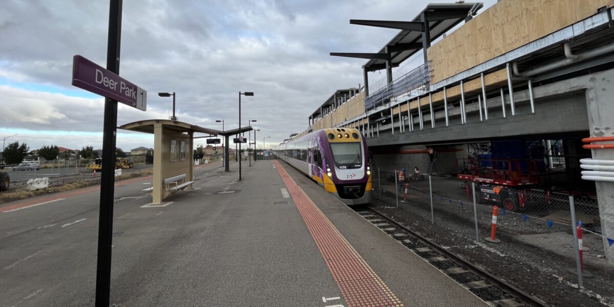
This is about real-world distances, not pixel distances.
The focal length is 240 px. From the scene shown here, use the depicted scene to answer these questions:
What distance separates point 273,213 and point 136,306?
4.67 meters

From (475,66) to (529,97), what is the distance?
1.69 meters

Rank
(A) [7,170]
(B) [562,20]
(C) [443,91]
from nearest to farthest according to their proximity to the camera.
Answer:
(B) [562,20] → (C) [443,91] → (A) [7,170]

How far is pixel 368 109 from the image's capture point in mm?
15109

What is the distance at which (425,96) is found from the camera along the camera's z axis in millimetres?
9531

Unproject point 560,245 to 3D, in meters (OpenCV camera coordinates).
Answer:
(6.41, 2.34, 6.04)

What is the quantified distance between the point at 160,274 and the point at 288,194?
724 centimetres

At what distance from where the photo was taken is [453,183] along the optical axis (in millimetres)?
18203

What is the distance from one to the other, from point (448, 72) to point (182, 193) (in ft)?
42.4

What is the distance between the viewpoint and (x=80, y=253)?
15.8ft

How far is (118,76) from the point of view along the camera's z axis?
249 centimetres

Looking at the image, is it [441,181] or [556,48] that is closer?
[556,48]

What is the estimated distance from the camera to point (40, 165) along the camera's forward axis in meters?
42.3

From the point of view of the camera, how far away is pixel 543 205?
9.09 metres

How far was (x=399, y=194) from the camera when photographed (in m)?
14.4

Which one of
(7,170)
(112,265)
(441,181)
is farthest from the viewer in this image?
(7,170)

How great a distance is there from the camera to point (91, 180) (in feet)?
62.5

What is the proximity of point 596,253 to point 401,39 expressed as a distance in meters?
13.2

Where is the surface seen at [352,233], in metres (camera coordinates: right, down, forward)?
(1.04, 1.82, 5.45)

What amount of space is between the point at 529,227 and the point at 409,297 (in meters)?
7.29

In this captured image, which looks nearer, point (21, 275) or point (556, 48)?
point (21, 275)

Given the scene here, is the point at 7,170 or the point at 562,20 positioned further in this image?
the point at 7,170

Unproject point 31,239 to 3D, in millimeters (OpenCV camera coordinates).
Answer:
(-6670, 2078, 5777)
